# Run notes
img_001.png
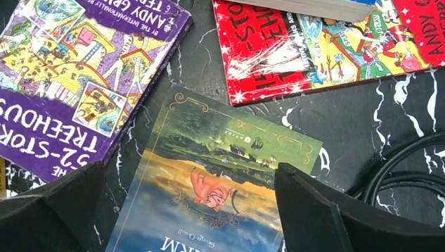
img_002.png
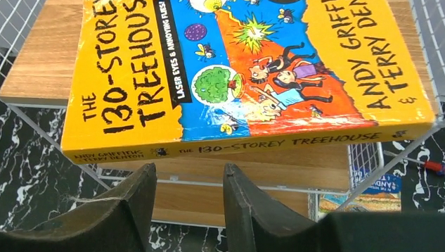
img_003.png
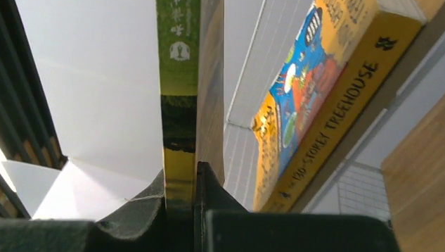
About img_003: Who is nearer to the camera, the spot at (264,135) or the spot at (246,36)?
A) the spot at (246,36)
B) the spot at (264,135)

B)

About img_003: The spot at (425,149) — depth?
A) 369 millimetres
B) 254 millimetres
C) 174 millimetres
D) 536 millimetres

A)

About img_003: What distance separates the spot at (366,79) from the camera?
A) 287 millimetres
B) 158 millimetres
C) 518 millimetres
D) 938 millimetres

B)

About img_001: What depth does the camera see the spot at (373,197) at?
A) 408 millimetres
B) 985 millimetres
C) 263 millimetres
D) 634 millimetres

C)

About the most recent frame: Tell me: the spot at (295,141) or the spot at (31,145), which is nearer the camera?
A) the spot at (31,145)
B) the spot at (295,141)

B)

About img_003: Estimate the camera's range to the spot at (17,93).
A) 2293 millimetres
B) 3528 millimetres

A)

